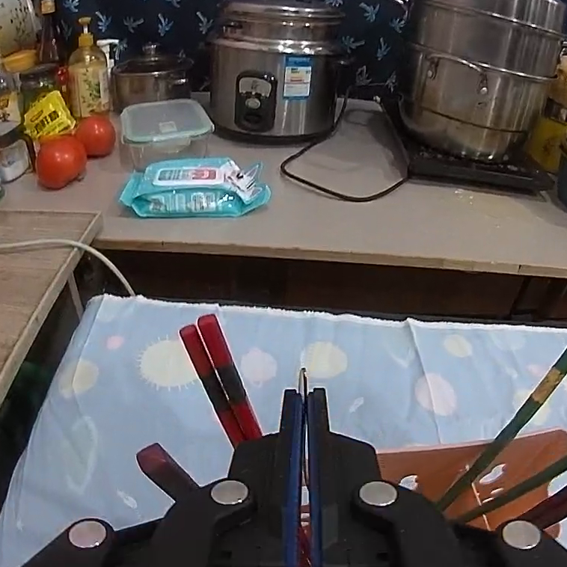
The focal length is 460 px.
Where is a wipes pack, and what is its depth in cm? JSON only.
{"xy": [192, 186], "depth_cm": 58.3}
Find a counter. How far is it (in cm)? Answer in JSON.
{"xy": [379, 221], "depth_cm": 62.8}
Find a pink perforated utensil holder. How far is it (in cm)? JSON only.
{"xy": [519, 459], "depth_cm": 23.9}
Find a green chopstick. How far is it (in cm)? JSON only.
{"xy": [535, 402], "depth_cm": 20.6}
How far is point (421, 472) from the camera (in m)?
0.231
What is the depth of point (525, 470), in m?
0.245
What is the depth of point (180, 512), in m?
0.074
